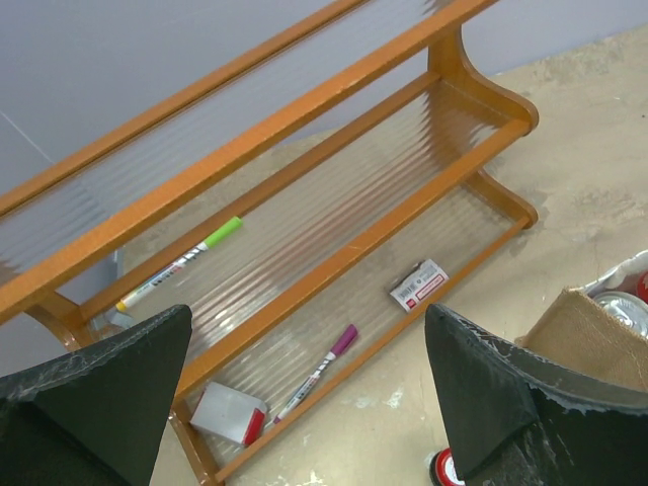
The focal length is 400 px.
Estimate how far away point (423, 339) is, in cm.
46.7
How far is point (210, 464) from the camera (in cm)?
41.3
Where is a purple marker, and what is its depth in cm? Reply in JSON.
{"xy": [317, 374], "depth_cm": 45.3}
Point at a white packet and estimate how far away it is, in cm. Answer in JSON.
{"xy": [419, 285], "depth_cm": 48.0}
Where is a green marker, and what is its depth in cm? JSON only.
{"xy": [182, 262], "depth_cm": 38.3}
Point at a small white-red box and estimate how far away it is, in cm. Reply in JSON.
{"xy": [227, 414], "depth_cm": 43.5}
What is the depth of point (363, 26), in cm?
33.5
